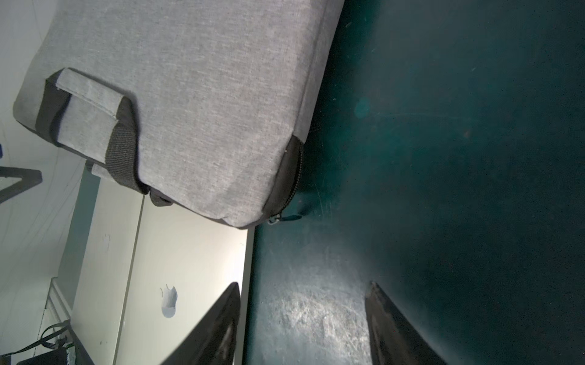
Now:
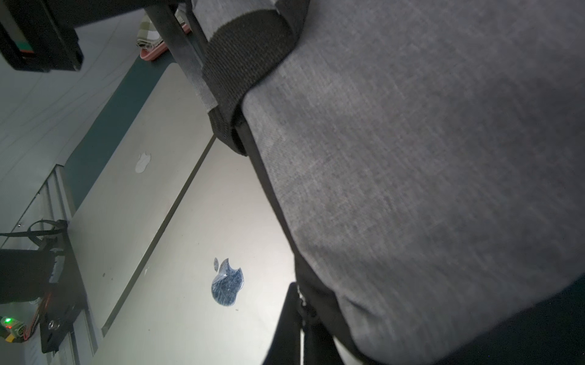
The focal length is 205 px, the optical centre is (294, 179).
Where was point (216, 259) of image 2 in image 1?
[160, 288]
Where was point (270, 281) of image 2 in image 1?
[190, 284]
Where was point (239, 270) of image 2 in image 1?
[173, 288]
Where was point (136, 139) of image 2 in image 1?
[98, 228]
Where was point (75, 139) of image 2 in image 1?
[58, 250]
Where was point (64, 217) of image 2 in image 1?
[68, 317]
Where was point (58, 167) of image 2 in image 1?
[53, 279]
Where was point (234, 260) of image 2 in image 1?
[169, 283]
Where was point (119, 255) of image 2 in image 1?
[107, 322]
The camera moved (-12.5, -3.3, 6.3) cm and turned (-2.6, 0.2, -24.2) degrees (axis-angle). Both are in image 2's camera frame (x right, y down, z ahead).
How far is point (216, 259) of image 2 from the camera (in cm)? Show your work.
Same point in image 1: (160, 288)
Lens distortion: small, but non-square pixels can throw off triangulation
Depth ≈ 18.7 cm
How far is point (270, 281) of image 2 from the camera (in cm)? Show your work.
Same point in image 1: (190, 284)
Lens distortion: small, but non-square pixels can throw off triangulation
Depth ≈ 15.8 cm
